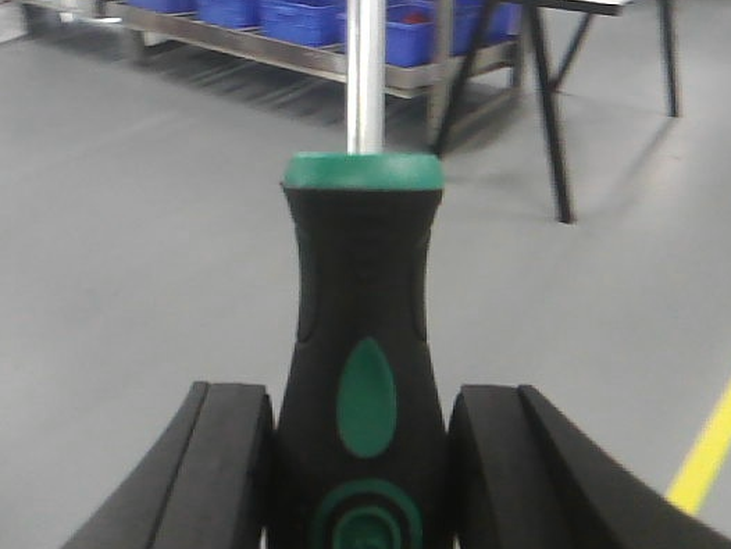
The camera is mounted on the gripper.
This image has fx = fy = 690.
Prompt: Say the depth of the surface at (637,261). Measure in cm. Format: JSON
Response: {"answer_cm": 198.4}

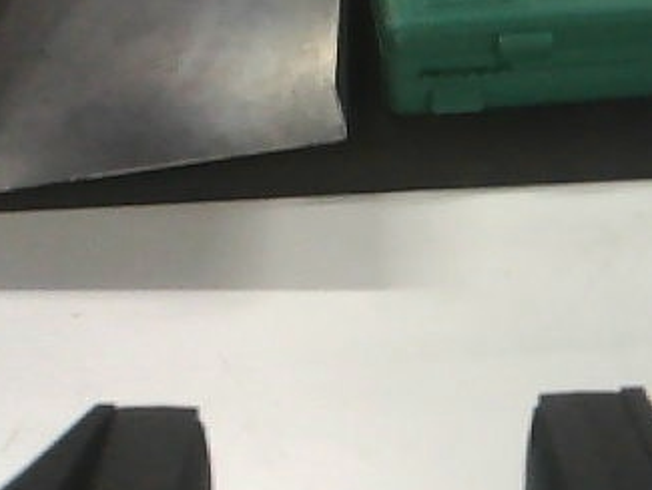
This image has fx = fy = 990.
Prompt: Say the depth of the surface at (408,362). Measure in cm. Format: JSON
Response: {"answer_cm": 57.4}

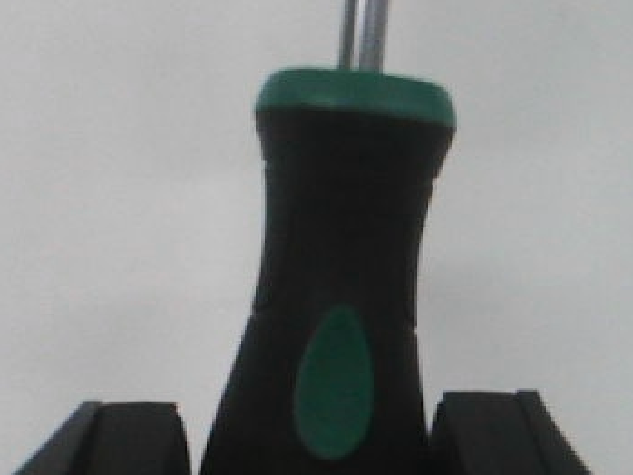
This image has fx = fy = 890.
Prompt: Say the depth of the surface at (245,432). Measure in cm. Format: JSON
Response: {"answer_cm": 10.1}

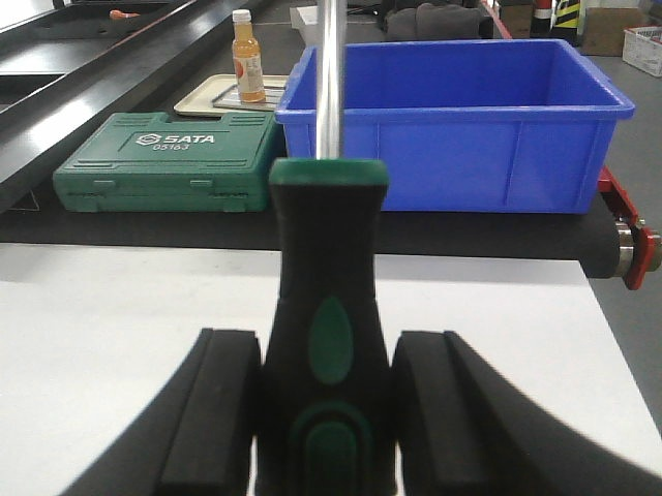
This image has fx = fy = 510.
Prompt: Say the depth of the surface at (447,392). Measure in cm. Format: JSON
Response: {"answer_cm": 9.4}

